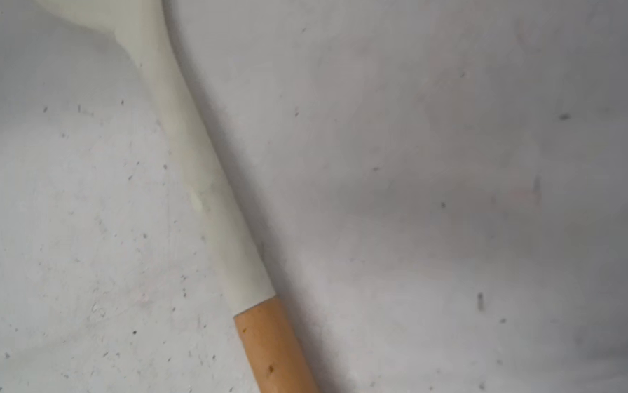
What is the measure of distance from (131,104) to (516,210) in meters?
0.147

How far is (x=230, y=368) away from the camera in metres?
0.174

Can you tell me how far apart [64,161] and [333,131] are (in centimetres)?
13.6

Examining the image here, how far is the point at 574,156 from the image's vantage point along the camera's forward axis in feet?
0.401

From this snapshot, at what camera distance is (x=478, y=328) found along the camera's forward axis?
134 millimetres

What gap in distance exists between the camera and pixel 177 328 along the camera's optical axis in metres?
0.184

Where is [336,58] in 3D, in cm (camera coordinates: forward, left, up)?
(14.8, -0.6, 4.0)

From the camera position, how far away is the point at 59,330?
0.718ft

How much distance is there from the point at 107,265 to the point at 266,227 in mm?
86

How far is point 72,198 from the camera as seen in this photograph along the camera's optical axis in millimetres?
209

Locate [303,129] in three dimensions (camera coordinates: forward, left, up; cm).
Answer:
(15.5, 0.4, 2.0)

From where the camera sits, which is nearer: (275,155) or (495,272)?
(495,272)

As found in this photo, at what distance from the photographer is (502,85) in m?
0.128

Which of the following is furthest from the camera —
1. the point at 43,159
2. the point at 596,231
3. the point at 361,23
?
the point at 43,159

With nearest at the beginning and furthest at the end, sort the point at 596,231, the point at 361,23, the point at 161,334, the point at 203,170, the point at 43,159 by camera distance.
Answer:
the point at 596,231 → the point at 361,23 → the point at 203,170 → the point at 161,334 → the point at 43,159

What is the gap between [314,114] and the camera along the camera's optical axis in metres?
0.153

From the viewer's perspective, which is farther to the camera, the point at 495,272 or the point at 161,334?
the point at 161,334

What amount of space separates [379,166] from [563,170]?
0.048 metres

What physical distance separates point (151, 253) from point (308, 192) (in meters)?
0.077

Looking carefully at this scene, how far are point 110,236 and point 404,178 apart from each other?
0.131 meters

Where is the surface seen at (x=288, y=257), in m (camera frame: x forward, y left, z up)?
(0.160, 0.009, -0.020)

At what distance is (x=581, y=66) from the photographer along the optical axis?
0.396ft
